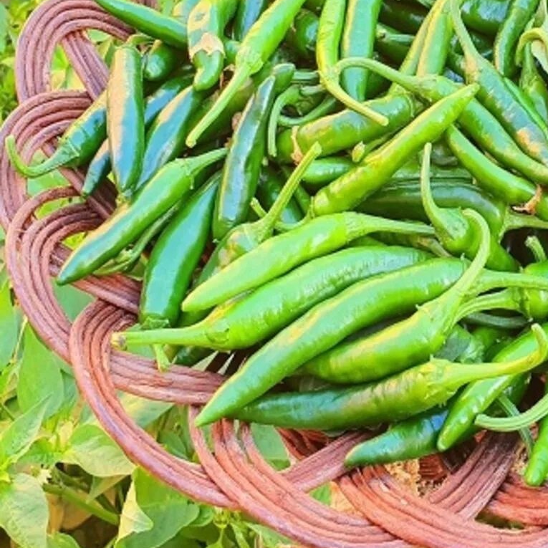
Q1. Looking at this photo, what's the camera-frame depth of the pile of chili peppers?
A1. ~63.5 cm

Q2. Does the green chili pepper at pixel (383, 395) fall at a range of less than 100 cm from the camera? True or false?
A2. true

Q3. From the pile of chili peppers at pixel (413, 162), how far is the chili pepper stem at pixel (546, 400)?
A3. ~12.0 cm

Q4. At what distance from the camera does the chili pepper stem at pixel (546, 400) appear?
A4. ~56.2 cm

